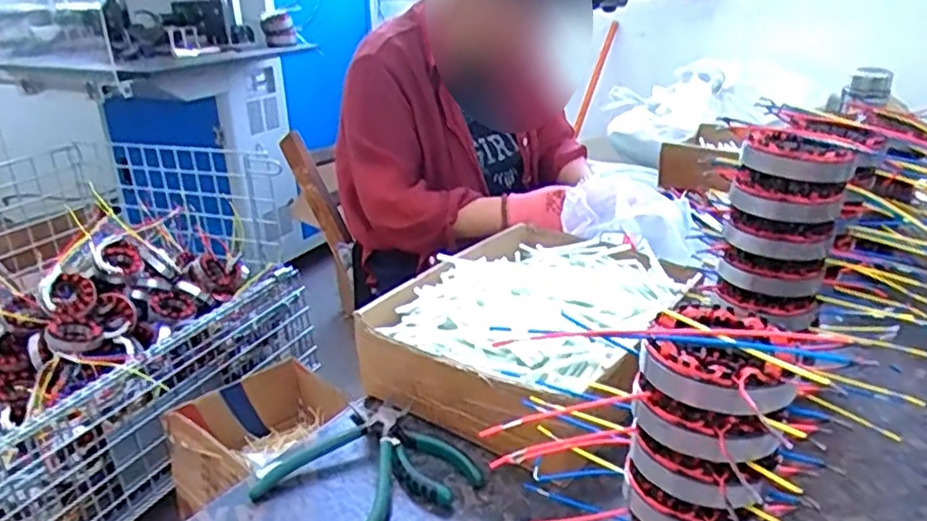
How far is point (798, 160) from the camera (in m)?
0.560
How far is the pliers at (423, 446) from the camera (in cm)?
59.6
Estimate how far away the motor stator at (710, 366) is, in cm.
39.8
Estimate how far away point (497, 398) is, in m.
0.665
